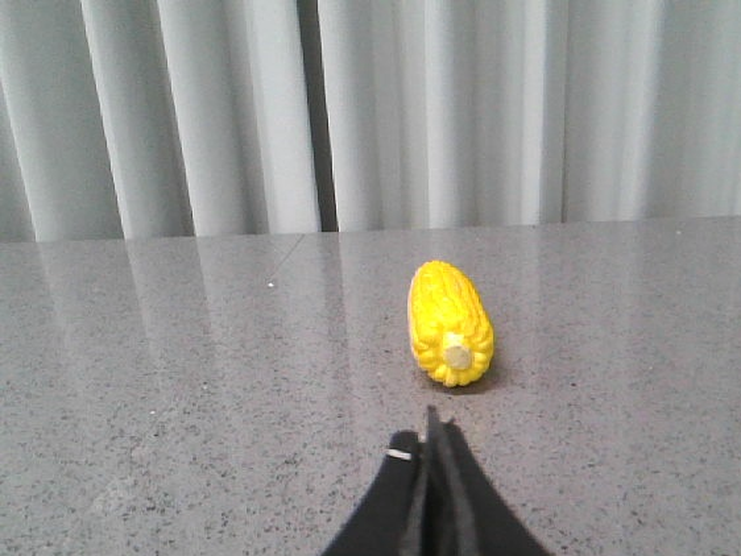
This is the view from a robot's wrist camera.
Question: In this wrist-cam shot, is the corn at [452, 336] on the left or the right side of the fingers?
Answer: right

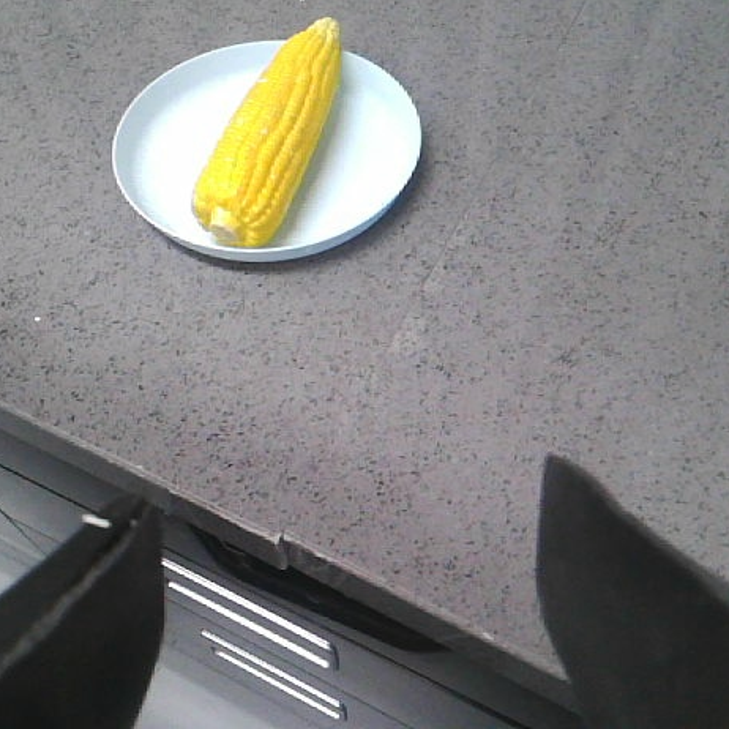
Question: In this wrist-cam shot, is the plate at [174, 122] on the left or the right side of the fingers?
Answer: left

